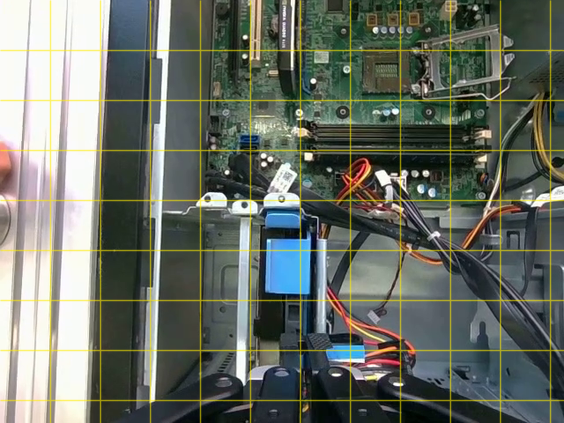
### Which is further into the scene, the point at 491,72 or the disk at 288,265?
The point at 491,72.

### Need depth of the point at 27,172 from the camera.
About 34.6 cm.

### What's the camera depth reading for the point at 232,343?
About 31.7 cm.

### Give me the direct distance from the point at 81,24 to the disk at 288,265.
About 35.1 cm.

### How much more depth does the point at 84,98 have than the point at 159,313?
About 18.5 cm.

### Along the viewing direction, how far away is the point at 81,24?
About 35.1 cm.

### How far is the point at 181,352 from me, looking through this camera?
About 25.0 cm.

